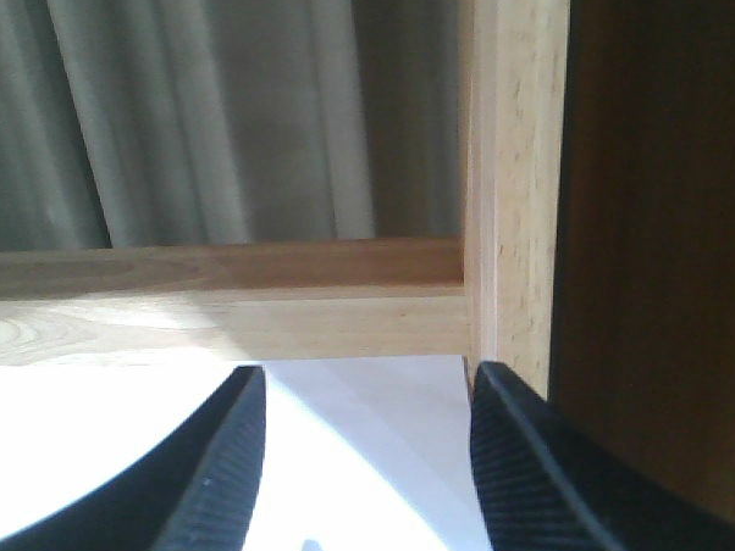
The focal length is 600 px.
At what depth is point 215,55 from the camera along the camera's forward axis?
58.6 cm

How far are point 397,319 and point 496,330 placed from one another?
0.14 m

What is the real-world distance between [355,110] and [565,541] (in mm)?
563

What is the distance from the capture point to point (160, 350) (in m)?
0.36

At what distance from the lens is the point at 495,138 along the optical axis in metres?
0.15

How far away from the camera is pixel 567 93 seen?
0.14 metres

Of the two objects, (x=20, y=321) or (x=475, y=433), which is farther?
(x=20, y=321)

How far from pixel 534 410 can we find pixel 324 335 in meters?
0.26

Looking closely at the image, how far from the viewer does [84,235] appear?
26.20 inches

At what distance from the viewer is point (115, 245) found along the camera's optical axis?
67.8 cm

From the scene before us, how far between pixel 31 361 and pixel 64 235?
1.136 ft

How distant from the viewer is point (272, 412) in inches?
12.59

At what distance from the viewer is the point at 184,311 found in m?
0.37

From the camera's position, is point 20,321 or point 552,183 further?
point 20,321

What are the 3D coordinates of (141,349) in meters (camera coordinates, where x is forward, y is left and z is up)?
(0.361, 0.134, -0.044)

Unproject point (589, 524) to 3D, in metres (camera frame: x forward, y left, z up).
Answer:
(0.065, -0.023, -0.026)

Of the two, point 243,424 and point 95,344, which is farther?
point 95,344
